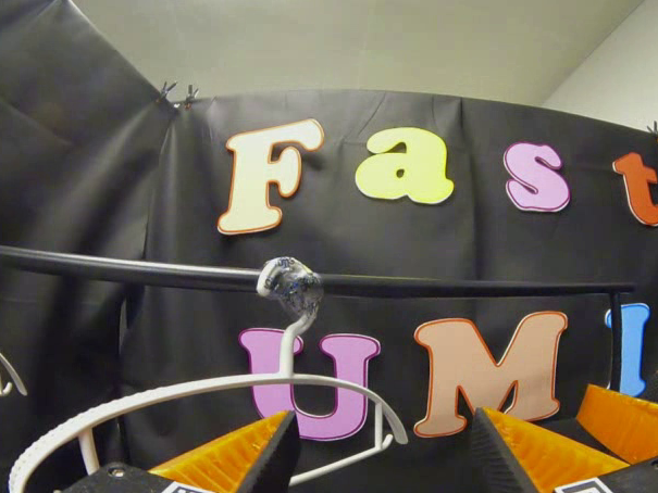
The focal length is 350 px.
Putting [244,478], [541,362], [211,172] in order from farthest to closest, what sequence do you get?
1. [211,172]
2. [541,362]
3. [244,478]

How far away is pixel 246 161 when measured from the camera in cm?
63.3

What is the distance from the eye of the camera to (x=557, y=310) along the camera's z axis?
0.44m

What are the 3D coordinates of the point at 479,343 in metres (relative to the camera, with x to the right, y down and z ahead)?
(0.213, 0.161, 0.450)

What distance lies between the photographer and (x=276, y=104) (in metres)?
0.68

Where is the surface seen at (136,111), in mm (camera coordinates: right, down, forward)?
(-513, -393, 742)

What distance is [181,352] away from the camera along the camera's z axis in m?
0.55

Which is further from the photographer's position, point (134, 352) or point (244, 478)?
point (134, 352)

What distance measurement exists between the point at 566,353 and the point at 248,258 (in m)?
0.54

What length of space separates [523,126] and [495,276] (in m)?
0.35

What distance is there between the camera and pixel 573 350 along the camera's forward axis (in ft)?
1.37

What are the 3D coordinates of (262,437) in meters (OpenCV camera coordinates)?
(-0.027, 0.077, 0.107)

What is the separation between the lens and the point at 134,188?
697 millimetres

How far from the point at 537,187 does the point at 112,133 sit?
2.952 ft

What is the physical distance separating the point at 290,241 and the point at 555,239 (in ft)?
1.43

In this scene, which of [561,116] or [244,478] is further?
[561,116]

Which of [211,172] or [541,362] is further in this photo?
[211,172]

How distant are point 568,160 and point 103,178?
0.95 metres

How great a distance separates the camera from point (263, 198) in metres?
0.60

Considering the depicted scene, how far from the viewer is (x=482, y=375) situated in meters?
0.44

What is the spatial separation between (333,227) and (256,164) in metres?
0.21

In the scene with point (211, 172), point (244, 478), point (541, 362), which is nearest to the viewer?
point (244, 478)

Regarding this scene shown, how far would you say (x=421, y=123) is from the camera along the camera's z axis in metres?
0.60
